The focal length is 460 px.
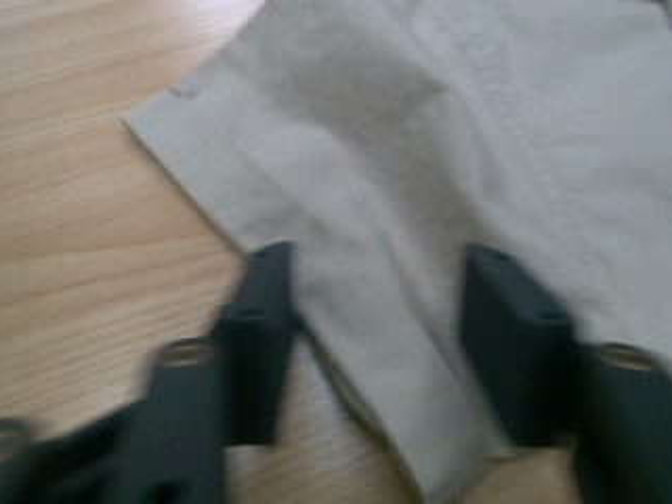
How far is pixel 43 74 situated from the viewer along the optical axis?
155mm

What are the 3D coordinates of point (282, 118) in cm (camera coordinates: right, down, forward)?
(-1.6, -3.9, 13.3)

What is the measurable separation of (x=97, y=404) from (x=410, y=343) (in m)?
0.072

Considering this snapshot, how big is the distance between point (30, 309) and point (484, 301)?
4.24 inches

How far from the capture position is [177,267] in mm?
120

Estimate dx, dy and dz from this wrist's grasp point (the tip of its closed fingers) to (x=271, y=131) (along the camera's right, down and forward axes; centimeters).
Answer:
(-2.9, -4.2, 1.6)

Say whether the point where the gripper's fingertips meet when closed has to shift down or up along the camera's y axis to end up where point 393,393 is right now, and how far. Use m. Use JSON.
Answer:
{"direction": "down", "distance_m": 0.019}

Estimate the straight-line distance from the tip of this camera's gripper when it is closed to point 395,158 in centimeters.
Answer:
3.3

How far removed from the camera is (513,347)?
73mm

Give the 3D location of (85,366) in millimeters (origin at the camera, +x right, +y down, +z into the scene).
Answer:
(-59, 27, 107)

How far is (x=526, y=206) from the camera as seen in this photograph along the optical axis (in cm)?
11.1

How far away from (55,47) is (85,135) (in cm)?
4.7

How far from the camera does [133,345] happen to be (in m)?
0.110

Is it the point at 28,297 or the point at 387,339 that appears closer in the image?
the point at 387,339

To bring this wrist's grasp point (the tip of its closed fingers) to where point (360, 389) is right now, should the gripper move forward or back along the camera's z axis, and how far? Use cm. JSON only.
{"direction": "back", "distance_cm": 2.7}

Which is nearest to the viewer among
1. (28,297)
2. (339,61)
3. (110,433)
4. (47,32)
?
(110,433)

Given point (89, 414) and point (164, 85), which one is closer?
point (89, 414)

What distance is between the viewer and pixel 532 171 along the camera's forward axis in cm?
12.0

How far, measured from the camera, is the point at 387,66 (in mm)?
138

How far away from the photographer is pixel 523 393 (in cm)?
7.2

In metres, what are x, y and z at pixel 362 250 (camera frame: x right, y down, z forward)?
(0.006, 0.000, 0.101)

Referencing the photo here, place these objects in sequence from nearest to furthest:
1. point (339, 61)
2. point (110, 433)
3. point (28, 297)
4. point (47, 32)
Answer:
point (110, 433) < point (28, 297) < point (339, 61) < point (47, 32)

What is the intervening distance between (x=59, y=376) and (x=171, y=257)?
38 mm

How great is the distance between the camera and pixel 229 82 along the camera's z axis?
0.475ft

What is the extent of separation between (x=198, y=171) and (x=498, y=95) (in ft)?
0.309

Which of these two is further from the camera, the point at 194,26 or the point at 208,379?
the point at 194,26

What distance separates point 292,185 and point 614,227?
0.079 m
